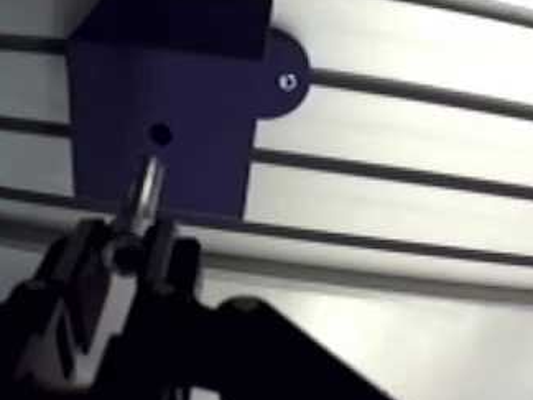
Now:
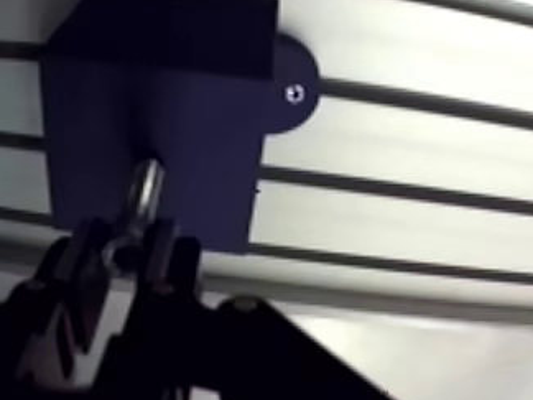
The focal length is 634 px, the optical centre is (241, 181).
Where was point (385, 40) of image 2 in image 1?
[371, 35]
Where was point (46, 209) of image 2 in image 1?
[70, 193]
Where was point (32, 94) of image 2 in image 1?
[58, 85]
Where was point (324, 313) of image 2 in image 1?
[318, 290]
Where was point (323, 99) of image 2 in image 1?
[313, 88]
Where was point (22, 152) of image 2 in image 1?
[48, 139]
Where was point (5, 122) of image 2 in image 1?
[33, 111]
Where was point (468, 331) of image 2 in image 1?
[456, 310]
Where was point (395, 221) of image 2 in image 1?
[385, 202]
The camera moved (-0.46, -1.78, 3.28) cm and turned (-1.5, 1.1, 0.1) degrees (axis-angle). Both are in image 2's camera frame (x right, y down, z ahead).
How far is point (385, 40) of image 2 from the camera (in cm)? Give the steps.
In image 1: (371, 35)
Lens distortion: too large to triangulate
Depth by eye ≈ 25.2 cm
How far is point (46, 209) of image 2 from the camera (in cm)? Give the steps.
In image 1: (70, 193)
Lens distortion: too large to triangulate
Depth by eye ≈ 32.1 cm
